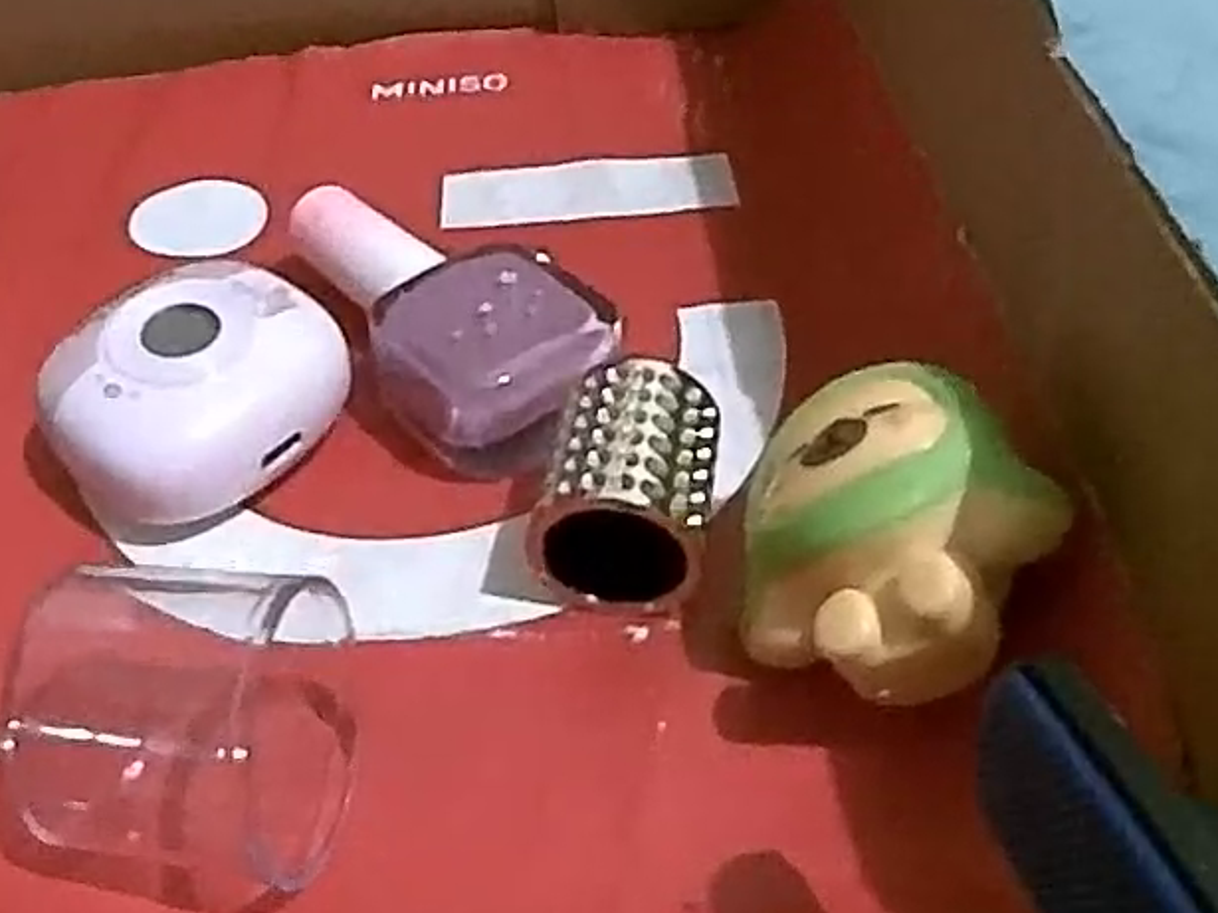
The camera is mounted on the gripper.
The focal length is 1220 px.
1. If a tape measure were stretched from the green-hooded figurine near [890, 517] to the studded gold cylinder near [660, 454], which way would it unroll in the image, right or left?
left
2. To push the studded gold cylinder near [660, 454] away from the green-hooded figurine, which side of the studded gold cylinder near [660, 454] does my hand go on, left or right, from the camera's view?
right
